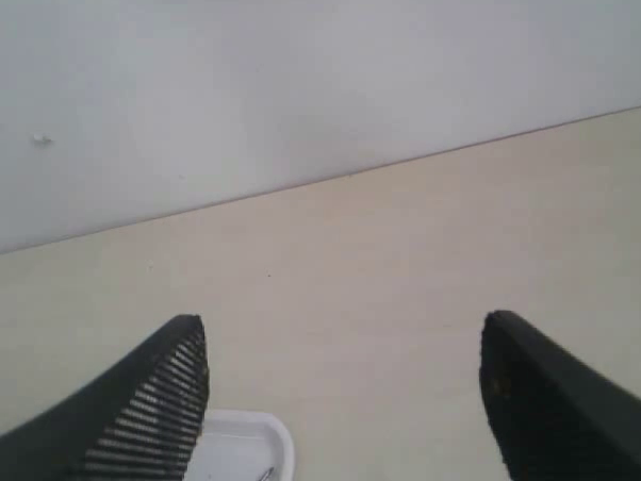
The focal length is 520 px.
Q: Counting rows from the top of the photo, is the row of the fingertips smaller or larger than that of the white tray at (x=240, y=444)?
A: The row number is smaller for the fingertips.
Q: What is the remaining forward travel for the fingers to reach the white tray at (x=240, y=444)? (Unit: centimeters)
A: About 17.7 cm.
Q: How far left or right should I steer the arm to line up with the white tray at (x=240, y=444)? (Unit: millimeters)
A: My estimate is 66 mm to the left.
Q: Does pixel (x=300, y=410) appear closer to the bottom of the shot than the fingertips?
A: Yes.
